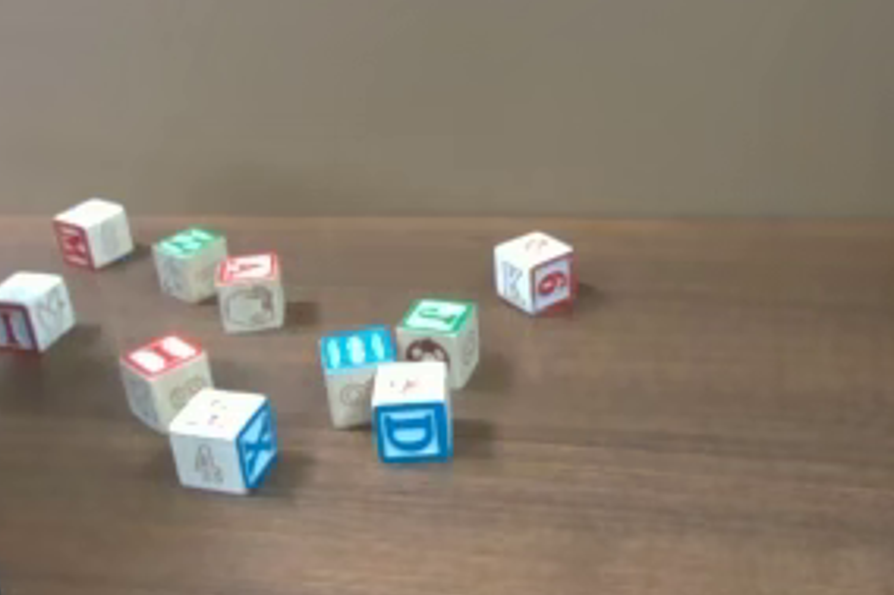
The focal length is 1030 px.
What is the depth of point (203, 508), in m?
0.399
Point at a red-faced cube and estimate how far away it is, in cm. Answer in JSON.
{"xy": [165, 369], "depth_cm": 43.7}
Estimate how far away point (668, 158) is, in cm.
61.7
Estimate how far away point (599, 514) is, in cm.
38.2
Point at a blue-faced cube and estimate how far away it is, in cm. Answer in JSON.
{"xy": [410, 388], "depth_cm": 41.1}
